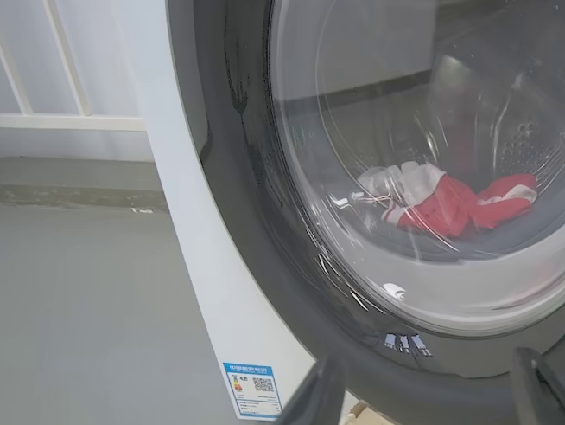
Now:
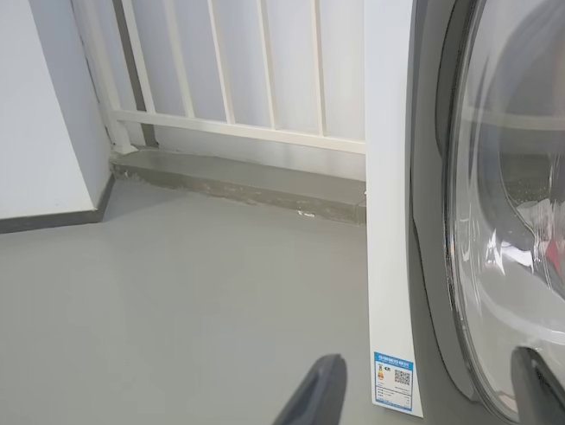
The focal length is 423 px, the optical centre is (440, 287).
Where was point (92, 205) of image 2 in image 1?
out of view
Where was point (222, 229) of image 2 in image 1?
[36, 244]
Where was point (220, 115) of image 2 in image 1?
[12, 106]
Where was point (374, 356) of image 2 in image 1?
[225, 367]
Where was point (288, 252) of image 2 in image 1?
[124, 259]
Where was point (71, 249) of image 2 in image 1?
out of view
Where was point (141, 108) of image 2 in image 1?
out of view
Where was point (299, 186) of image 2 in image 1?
[129, 180]
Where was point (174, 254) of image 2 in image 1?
out of view
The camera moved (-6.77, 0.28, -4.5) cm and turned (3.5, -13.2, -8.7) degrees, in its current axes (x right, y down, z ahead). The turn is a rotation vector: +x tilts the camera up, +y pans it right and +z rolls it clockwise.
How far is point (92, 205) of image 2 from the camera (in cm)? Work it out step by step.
In image 1: out of view, so can't triangulate
Estimated depth ≈ 126.3 cm
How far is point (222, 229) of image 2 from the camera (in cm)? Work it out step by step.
In image 1: (36, 244)
Lens distortion: too large to triangulate
Estimated depth ≈ 125.1 cm
